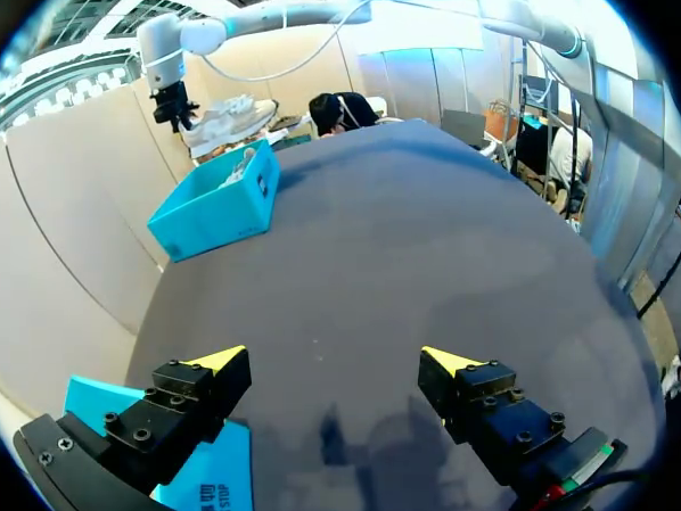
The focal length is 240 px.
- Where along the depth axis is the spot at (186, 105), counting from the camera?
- Roughly 43.5 centimeters.
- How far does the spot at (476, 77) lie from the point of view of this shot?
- Roughly 146.9 centimeters.
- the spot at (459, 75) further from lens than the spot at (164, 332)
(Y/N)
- Y.
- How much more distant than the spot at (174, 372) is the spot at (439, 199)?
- Roughly 41.5 centimeters.
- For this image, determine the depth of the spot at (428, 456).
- Roughly 17.1 centimeters.
